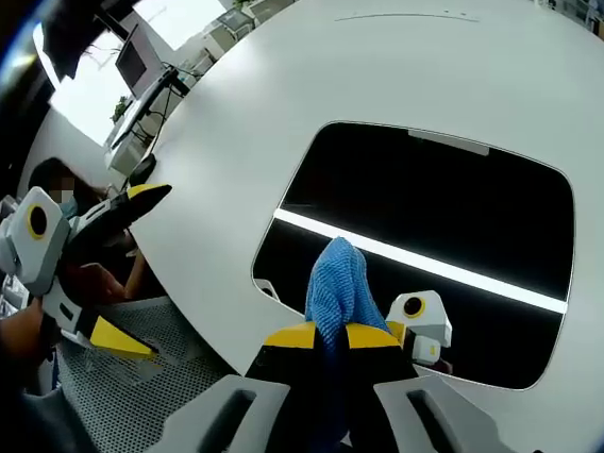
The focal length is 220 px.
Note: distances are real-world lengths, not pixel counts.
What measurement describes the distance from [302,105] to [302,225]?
15.5 cm

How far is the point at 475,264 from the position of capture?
0.335 ft

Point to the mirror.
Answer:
(445,210)

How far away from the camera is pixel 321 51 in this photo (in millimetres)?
282

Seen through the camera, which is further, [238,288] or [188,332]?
[188,332]

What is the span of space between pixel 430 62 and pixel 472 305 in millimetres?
261

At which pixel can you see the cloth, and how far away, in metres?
(338, 275), 0.108 metres

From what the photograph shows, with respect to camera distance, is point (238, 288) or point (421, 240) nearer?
point (421, 240)

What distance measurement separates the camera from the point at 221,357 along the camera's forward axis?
0.564 feet

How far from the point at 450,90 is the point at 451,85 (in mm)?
11

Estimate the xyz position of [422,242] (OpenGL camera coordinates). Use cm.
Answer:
(7.4, -1.0, -12.3)

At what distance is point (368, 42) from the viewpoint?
244 mm

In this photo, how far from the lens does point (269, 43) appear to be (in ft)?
1.39

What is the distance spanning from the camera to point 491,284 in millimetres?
93

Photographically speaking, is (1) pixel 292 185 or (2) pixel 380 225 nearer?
(2) pixel 380 225

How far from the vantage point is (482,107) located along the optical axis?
13.2cm

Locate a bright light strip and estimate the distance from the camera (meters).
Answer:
(423,265), 0.119 meters

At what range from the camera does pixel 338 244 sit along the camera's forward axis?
0.394ft

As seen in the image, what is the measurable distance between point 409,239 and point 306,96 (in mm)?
210

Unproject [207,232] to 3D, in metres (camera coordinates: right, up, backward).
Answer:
(-0.101, -0.006, -0.226)
